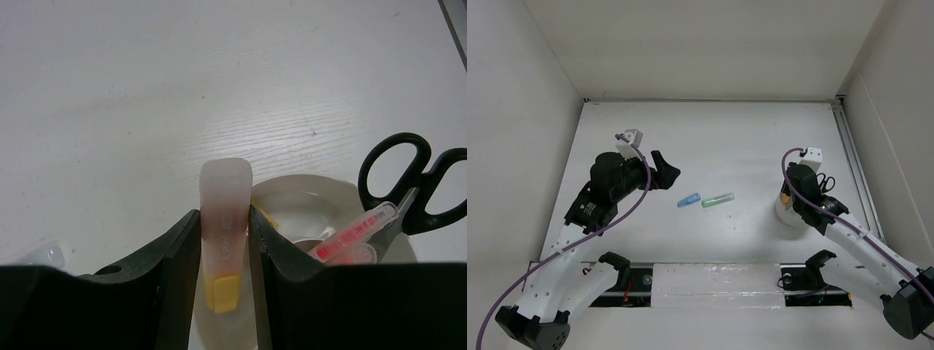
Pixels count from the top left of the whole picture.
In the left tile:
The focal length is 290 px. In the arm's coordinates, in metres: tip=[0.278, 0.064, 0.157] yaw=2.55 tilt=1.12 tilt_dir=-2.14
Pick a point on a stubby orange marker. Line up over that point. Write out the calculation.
Stubby orange marker: pixel (226, 204)
Where the gripper would land: (224, 213)
Gap right in the picture ≈ 0.001 m
Gap up in the picture ≈ 0.003 m
Picture right, in the arm's axes = (cos(yaw), sin(yaw)) = (cos(2.55), sin(2.55)) = (-0.830, 0.558)
Picture up, in the arm's axes = (-sin(yaw), cos(yaw)) = (-0.558, -0.830)
Move = gap right * picture right + gap up * picture up = 0.001 * (-0.830, 0.558) + 0.003 * (-0.558, -0.830) = (-0.003, -0.002) m
New position = tip + move = (0.278, 0.064) + (-0.003, -0.002) = (0.275, 0.062) m
Distance to move = sqrt((-0.003)^2 + (-0.002)^2) = 0.004 m
Lined up to begin with (within 0.02 m)? 0.004 < 0.02, so yes
